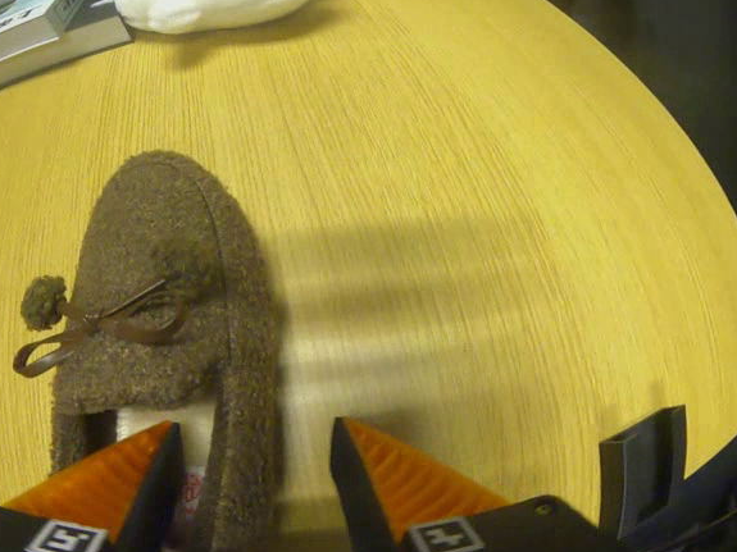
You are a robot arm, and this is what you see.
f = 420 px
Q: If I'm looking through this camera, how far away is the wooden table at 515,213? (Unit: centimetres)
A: About 23.2 centimetres.
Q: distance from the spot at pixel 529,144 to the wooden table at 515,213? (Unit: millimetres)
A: About 64 millimetres.
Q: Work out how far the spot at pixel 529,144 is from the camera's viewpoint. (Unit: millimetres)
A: About 252 millimetres.
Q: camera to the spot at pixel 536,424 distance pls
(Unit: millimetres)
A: About 190 millimetres.
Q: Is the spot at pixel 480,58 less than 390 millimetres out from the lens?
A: Yes.
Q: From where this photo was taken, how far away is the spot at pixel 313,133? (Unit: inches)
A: About 9.5 inches.
